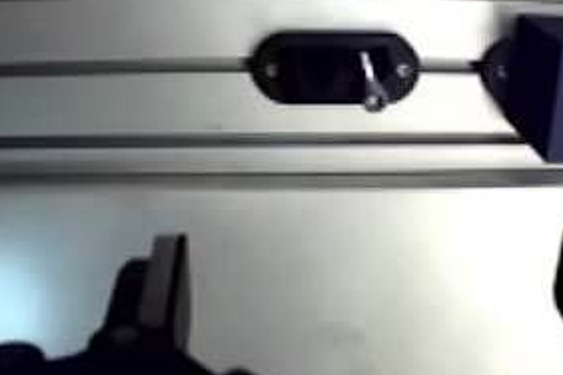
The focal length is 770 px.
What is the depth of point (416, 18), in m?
0.47
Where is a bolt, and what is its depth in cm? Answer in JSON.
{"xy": [374, 100], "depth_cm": 43.5}
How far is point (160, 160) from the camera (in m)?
0.50
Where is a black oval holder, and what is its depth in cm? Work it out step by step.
Pixel: (298, 70)
Endpoints: (248, 70), (420, 70)
Span in the image = 420 − 248 = 172 px
Real span ≈ 10.7 cm
Distance from the camera = focal length × real span / span in the image = 770 × 10.7 / 172 = 47.9 cm
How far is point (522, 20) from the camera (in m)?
0.46
